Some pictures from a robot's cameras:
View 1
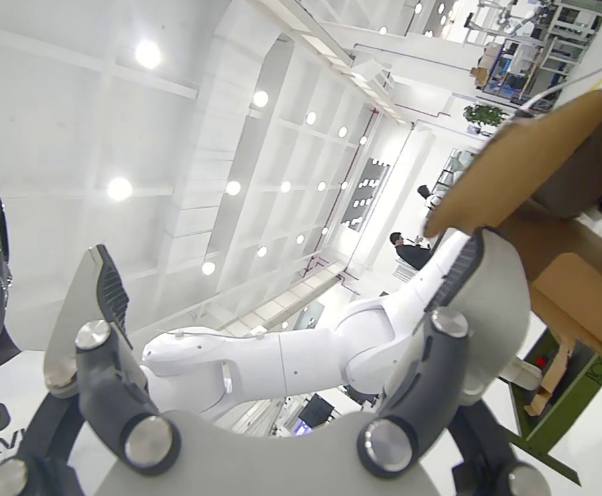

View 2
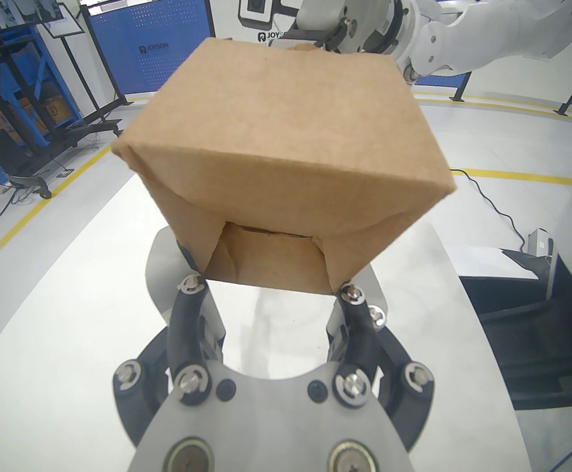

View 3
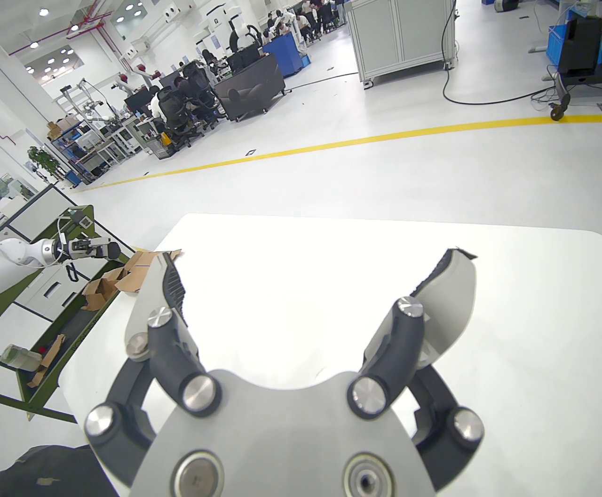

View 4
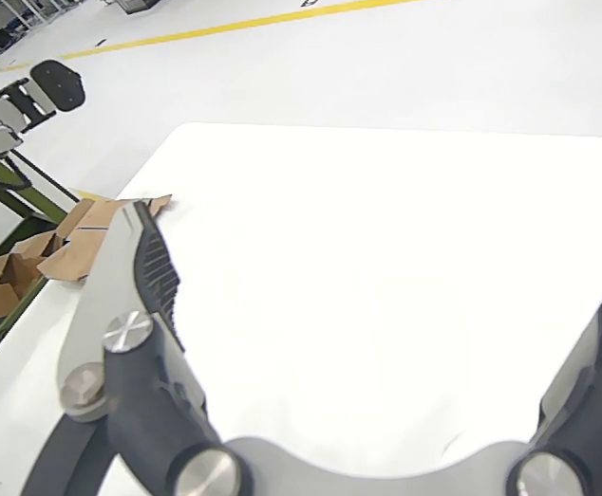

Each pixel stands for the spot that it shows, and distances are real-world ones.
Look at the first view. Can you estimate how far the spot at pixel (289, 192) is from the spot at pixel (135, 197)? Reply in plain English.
I get 250cm.
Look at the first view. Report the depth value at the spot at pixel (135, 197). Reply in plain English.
Maybe 384cm.
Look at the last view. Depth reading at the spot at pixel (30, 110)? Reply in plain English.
52cm, roughly.
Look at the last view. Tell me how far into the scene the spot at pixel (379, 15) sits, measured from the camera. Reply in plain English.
The spot at pixel (379, 15) sits about 193cm away.
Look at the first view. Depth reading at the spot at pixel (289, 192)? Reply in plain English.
That's 545cm.
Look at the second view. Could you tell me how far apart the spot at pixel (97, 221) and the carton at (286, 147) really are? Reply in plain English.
I'd say 45cm.
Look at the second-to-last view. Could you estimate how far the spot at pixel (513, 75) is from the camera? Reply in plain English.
168cm from the camera.
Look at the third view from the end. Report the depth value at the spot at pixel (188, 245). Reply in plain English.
Its depth is about 9cm.
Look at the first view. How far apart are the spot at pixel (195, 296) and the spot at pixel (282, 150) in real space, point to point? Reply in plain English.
269cm
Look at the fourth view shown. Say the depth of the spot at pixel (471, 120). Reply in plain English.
It's 130cm away.
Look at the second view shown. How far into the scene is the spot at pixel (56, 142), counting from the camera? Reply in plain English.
It's roughly 179cm from the lens.
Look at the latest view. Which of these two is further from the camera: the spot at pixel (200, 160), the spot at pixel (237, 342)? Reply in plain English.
That would be the spot at pixel (200, 160).
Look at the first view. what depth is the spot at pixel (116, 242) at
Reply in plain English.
Its depth is about 391cm.
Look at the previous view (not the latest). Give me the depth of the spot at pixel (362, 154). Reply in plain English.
Looks like 174cm.
